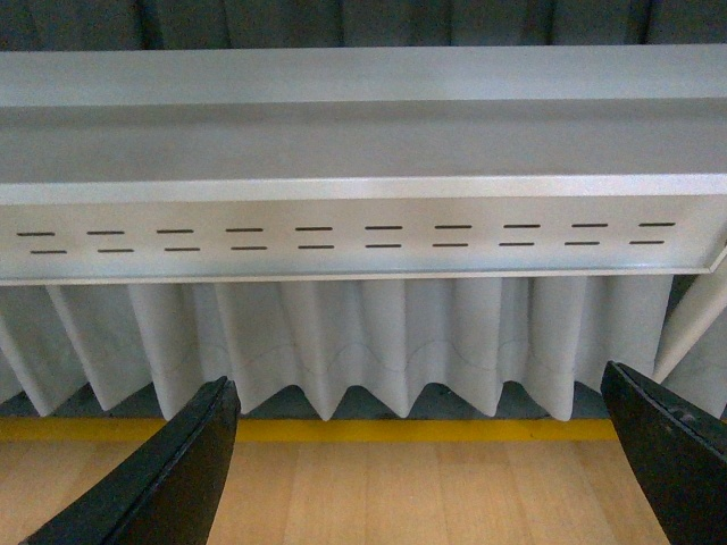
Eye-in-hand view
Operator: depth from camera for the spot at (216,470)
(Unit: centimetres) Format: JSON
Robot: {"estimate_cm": 8.7}
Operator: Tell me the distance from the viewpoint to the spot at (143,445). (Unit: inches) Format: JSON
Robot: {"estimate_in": 3.0}
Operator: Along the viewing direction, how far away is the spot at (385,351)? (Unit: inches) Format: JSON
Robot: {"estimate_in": 28.7}
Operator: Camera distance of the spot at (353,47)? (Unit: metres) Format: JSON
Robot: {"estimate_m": 0.537}
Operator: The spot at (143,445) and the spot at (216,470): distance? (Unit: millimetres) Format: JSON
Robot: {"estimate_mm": 17}
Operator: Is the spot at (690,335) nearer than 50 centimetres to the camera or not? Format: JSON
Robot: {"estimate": false}
